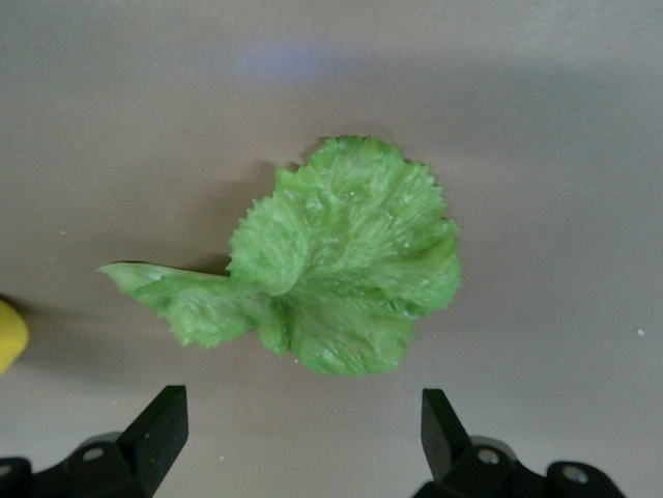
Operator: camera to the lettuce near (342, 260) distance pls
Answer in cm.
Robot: 19.0 centimeters
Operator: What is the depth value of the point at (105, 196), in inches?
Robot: 7.0 inches
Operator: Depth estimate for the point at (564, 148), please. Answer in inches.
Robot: 7.1 inches
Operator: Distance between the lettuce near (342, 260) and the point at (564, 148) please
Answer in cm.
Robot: 11.3 centimeters
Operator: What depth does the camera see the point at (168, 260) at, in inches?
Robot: 7.8 inches
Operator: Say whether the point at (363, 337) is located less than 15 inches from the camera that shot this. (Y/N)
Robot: Y
